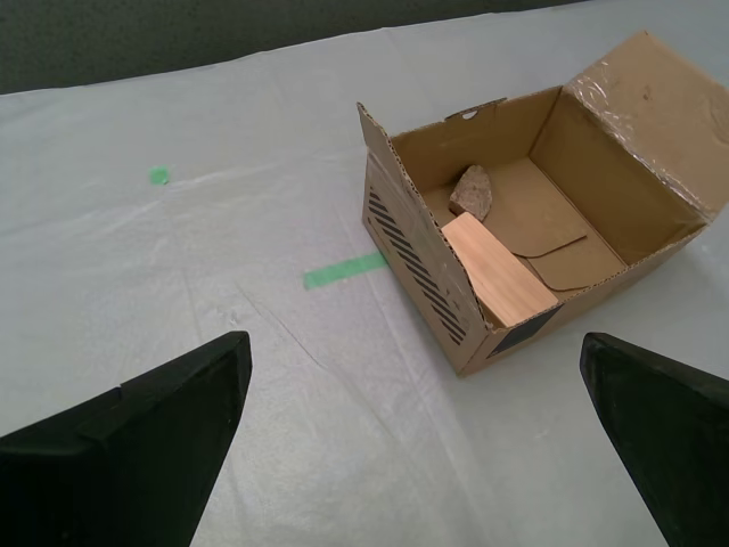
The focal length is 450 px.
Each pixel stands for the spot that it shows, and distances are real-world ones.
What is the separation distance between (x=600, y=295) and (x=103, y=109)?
0.585m

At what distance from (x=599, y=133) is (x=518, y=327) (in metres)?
0.232

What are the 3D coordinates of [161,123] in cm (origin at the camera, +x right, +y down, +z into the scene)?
(-25.2, -18.4, 52.3)

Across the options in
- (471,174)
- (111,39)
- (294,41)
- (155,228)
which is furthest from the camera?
(294,41)

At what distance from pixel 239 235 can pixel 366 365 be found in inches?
7.39

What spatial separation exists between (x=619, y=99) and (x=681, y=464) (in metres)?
0.432

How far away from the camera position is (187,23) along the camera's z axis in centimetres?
76.9

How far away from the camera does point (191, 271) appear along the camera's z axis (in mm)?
425

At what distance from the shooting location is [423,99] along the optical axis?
58.1cm

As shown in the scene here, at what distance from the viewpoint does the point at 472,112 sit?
42.5cm

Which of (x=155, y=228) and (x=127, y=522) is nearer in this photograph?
(x=127, y=522)

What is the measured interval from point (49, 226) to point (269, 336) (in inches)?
10.09

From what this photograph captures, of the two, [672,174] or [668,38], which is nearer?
[672,174]

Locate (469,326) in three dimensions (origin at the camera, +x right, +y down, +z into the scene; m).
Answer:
(0.071, 0.035, 0.328)

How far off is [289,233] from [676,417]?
0.418 meters

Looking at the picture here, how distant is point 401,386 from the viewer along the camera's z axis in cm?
39.4

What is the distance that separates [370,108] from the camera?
56.4 cm

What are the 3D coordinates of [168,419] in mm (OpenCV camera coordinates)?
(-33, 23, 71)

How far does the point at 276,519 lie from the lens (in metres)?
0.338

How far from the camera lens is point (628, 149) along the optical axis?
1.342ft

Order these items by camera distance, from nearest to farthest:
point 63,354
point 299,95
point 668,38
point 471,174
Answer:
point 63,354 → point 471,174 → point 299,95 → point 668,38

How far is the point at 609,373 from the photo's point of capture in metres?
0.094

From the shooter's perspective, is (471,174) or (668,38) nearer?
(471,174)
